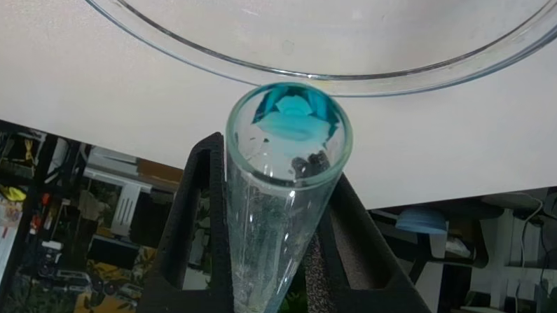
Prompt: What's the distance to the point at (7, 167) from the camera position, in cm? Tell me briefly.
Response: From the lens, the point at (7, 167) is about 236.9 cm away.

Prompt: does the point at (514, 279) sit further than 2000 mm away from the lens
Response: yes

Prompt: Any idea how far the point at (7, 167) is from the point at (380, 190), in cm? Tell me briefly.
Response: The distance from the point at (7, 167) to the point at (380, 190) is 255.6 cm.

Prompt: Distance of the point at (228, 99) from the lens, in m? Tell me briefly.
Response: Relative to the camera, the point at (228, 99) sits at a depth of 0.253 m.

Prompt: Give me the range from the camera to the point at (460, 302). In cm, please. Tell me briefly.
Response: Measured from the camera, the point at (460, 302) is 300.4 cm away.

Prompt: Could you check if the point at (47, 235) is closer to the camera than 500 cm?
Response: yes

